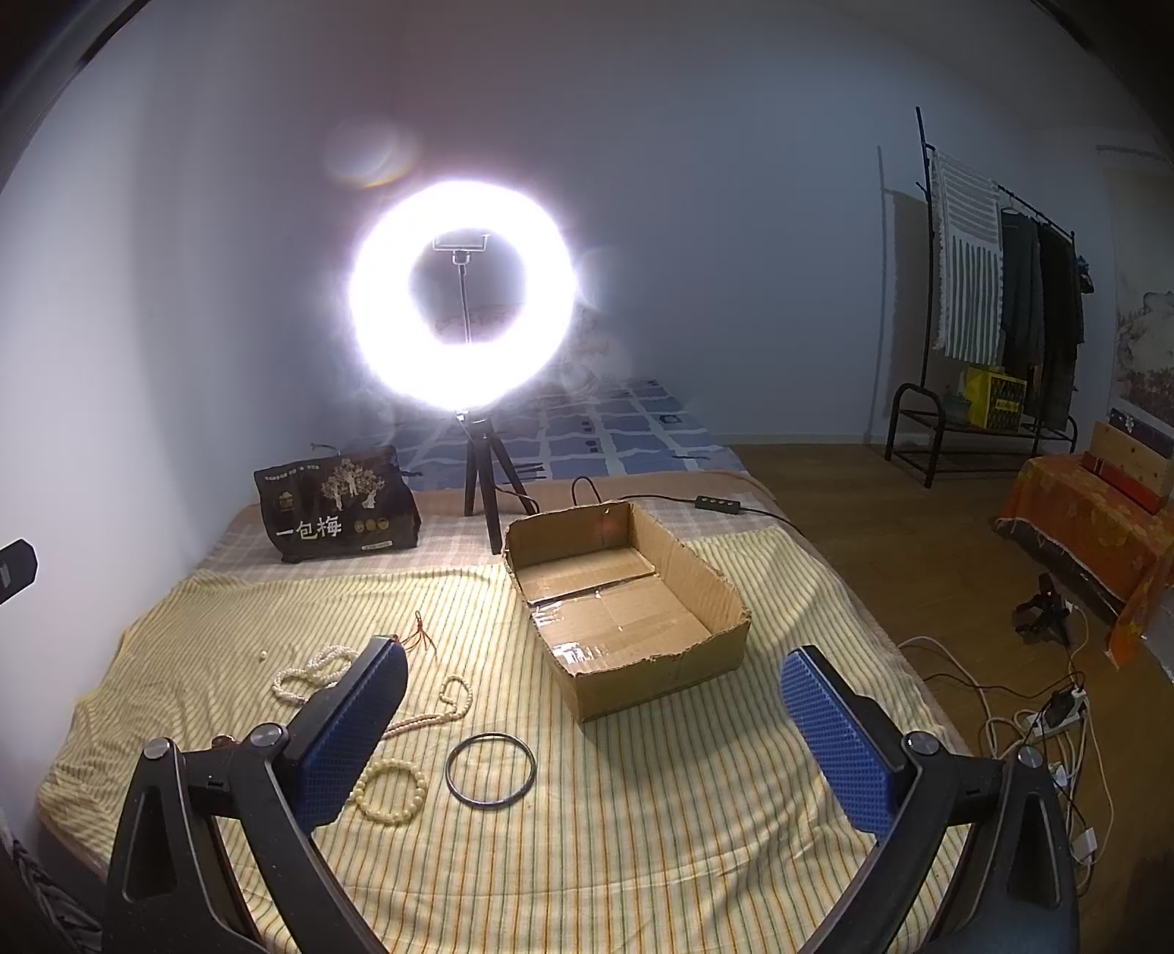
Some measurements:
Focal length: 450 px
Judging by the image, which way, down or up, should the yellow striped cloth seen at column 674, row 823 go to reach the black printed bag seen at column 352, row 505?
=> Up
Across the image, toward the black printed bag seen at column 352, row 505, which way does the yellow striped cloth seen at column 674, row 823 need to go? Left or right?
=> Left
Hey, quick question: would the cardboard box seen at column 633, row 617 be narrow enough for the gripper if the fingers open to 10 in? Yes or no?
=> Yes
In the camera's frame, what displacement brings the yellow striped cloth seen at column 674, row 823 to where the cardboard box seen at column 633, row 617 is? Give left/right, up/down and forward/back.
=> Left by 0.6 in, up by 4.2 in, forward by 7.9 in
